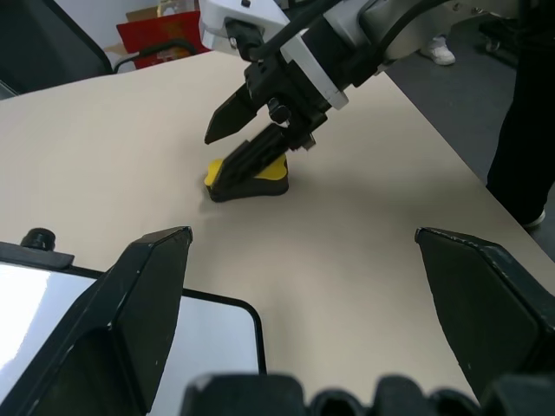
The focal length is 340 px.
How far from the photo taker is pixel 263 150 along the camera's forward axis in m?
0.246

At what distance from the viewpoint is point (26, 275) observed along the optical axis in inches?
5.87

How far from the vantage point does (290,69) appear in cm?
21.9

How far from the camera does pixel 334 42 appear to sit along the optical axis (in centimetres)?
21.2

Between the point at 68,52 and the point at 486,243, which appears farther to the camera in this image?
the point at 68,52

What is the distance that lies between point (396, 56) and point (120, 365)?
0.230 metres

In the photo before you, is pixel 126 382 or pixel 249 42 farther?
pixel 249 42

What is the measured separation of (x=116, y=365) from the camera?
0.198ft

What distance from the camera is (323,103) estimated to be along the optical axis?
0.756 ft

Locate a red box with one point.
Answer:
(165, 31)

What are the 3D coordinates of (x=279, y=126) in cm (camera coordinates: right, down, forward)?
(0.1, -5.8, 24.1)

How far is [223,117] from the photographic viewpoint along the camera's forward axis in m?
0.279

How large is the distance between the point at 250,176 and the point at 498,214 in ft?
0.605

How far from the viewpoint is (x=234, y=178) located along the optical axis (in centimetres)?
26.2

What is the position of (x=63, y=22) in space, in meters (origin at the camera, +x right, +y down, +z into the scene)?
(-0.577, -0.504, 0.907)

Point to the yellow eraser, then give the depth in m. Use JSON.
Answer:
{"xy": [273, 172], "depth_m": 0.276}

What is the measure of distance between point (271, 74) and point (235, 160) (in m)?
0.067

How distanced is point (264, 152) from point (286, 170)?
38mm

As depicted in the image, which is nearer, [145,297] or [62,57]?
[145,297]
